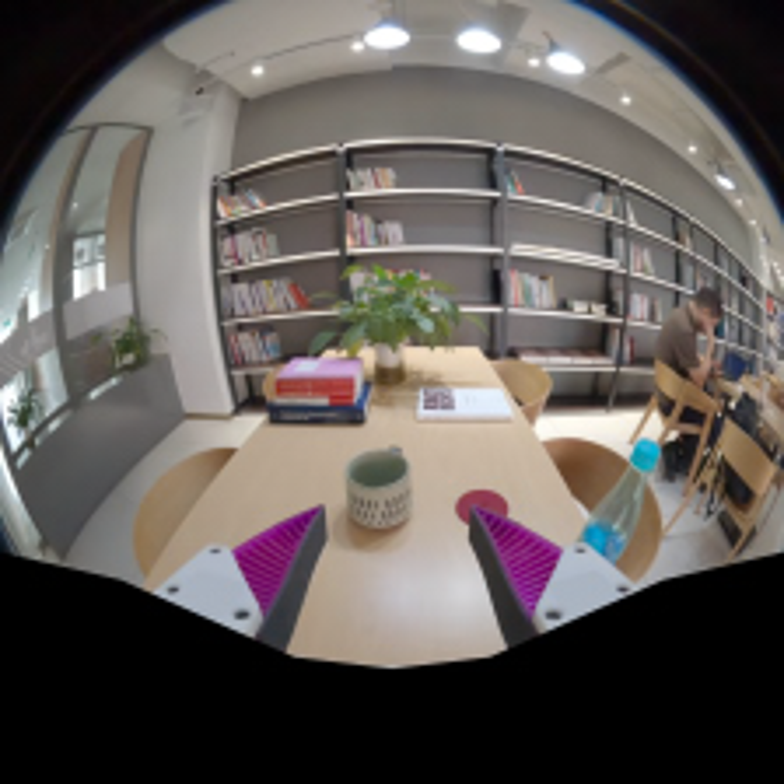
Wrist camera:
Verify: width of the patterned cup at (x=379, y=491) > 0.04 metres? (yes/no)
Yes

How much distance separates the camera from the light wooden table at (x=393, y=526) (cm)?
Roughly 43.1 centimetres

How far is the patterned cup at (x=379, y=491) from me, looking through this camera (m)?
Roughly 0.389 metres

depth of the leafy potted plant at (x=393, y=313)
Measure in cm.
Roughly 77.5 centimetres

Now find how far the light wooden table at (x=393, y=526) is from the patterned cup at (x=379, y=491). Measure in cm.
Roughly 8.6 centimetres

